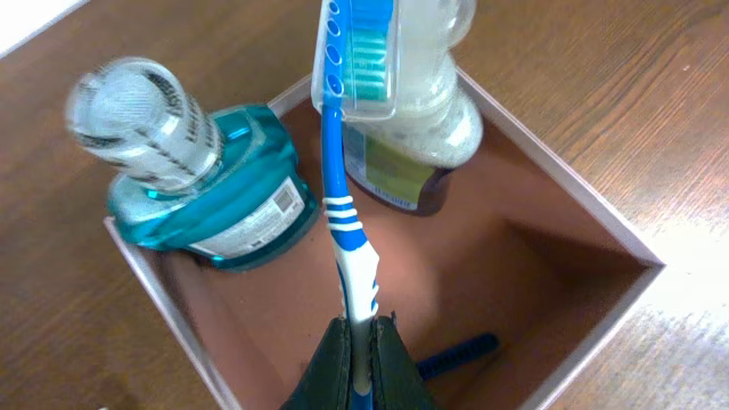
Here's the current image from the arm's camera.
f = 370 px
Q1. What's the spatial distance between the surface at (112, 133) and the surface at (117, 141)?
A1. 0.3 centimeters

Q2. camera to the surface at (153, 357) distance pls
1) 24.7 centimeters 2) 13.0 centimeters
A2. 1) 24.7 centimeters

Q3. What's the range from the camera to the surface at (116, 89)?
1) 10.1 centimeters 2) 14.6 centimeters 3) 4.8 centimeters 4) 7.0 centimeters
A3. 1) 10.1 centimeters

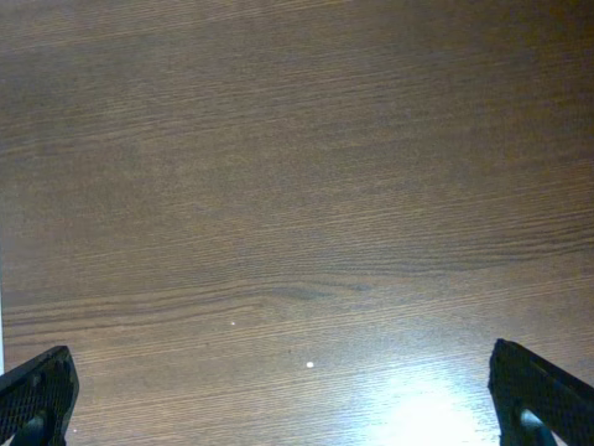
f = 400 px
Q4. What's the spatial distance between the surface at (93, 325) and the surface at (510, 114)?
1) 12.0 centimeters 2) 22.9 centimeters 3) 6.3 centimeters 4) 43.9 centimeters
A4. 4) 43.9 centimeters

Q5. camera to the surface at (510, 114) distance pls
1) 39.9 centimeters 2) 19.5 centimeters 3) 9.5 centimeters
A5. 1) 39.9 centimeters

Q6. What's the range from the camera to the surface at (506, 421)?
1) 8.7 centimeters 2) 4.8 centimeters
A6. 1) 8.7 centimeters

